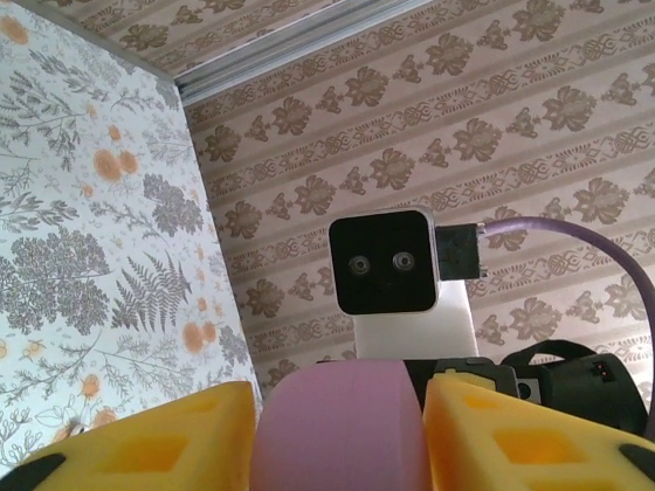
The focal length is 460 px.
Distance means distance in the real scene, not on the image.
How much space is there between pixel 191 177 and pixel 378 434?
691mm

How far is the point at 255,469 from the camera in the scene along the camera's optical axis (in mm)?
74

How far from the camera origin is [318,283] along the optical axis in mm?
759

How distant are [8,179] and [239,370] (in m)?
0.401

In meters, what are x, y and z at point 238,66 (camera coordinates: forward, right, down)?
(0.771, -0.153, -0.307)

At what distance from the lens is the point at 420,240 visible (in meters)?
0.177

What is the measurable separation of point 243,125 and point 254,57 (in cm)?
11.5

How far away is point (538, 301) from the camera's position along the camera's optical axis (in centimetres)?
67.0

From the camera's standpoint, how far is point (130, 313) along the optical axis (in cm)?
50.4

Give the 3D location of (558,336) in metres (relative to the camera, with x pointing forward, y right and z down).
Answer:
(0.663, 0.338, 0.133)

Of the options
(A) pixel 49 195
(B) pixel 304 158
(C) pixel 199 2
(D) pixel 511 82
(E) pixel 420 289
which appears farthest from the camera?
(B) pixel 304 158

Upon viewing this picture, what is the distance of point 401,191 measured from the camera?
71.9cm

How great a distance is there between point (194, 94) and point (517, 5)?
546 millimetres

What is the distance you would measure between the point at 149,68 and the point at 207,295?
1.214ft

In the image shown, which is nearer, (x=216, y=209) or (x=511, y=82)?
(x=511, y=82)

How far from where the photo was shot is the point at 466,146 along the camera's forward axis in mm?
692

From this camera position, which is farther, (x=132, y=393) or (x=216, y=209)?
(x=216, y=209)

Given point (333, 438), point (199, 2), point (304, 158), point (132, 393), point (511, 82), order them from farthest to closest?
point (304, 158) → point (511, 82) → point (199, 2) → point (132, 393) → point (333, 438)

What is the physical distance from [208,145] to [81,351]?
1.564 ft

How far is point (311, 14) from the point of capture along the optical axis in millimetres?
717

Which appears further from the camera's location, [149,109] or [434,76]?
[434,76]

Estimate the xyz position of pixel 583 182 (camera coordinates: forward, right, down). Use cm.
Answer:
(65.0, 37.0, -9.1)

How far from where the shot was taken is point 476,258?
18.2 centimetres
